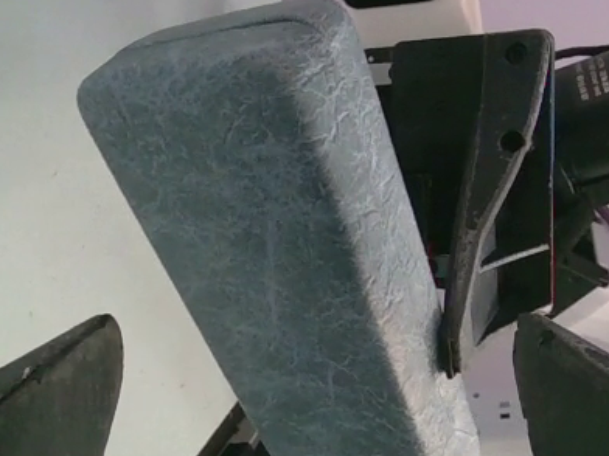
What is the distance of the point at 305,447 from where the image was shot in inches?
7.99

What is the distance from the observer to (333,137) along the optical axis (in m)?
0.141

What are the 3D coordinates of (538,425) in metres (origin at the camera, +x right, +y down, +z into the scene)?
(0.046, 0.039, 0.129)

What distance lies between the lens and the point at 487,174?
0.216 metres

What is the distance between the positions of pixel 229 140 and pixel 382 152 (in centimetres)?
3.8

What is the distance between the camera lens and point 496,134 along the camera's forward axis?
0.731 feet

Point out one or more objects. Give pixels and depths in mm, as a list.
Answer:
- case (283, 259): 160 mm

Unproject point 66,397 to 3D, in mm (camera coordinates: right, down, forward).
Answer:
(-41, 29, 115)

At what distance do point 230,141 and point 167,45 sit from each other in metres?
0.027

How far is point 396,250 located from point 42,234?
0.263 metres

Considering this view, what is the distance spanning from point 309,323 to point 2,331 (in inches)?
8.91

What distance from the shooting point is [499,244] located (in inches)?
9.05

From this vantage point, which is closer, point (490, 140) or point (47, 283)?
point (490, 140)

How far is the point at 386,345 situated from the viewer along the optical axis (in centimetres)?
16.4

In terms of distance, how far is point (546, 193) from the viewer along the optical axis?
0.237 m

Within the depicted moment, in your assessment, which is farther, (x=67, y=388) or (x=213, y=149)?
(x=213, y=149)

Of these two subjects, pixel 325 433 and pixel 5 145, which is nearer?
pixel 325 433

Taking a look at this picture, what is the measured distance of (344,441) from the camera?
19.3cm
